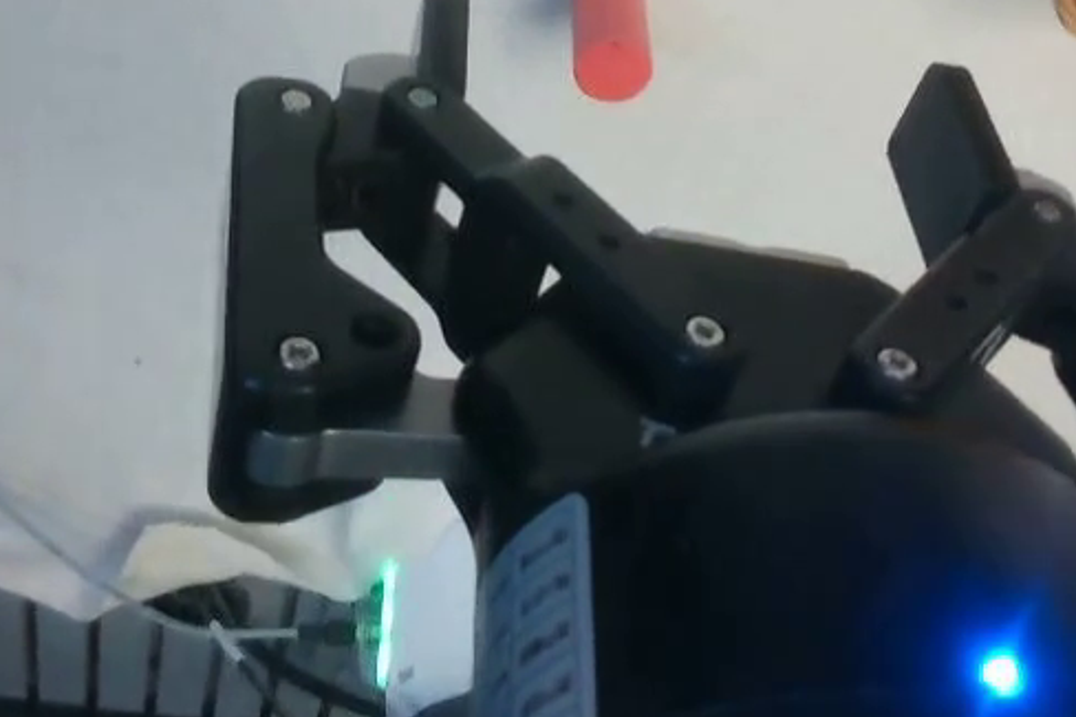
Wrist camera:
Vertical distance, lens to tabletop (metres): 0.455
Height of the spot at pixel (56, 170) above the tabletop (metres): 0.000
